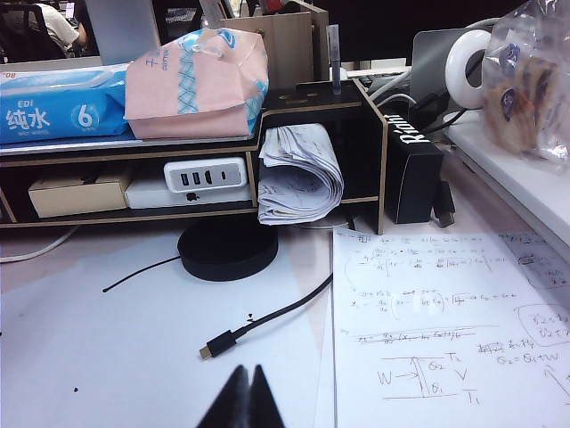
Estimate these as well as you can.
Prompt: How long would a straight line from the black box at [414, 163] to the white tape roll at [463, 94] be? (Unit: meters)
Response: 0.145

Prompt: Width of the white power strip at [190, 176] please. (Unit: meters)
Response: 0.031

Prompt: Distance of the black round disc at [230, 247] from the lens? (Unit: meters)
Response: 0.390

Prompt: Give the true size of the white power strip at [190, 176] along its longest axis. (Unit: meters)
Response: 0.077

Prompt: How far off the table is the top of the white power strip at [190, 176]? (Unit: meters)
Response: 0.090

